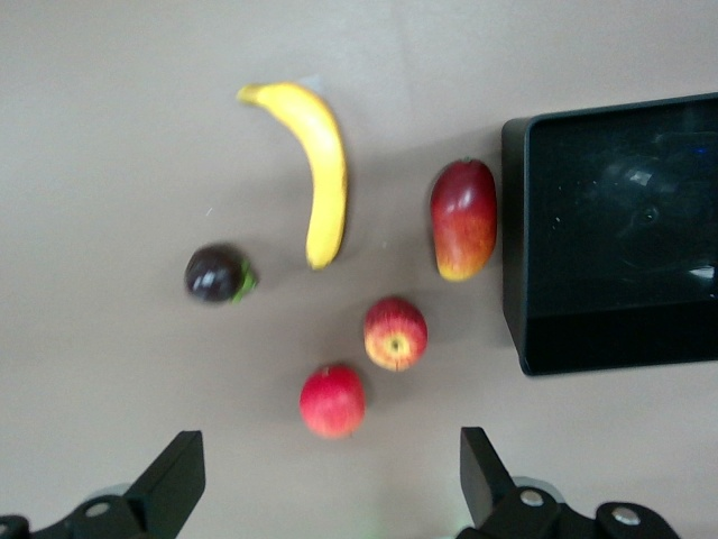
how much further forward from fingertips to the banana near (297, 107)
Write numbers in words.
Twenty-four centimetres.
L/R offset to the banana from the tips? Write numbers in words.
Five centimetres to the left.
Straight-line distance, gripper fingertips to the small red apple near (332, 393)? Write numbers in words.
Thirty-three centimetres.
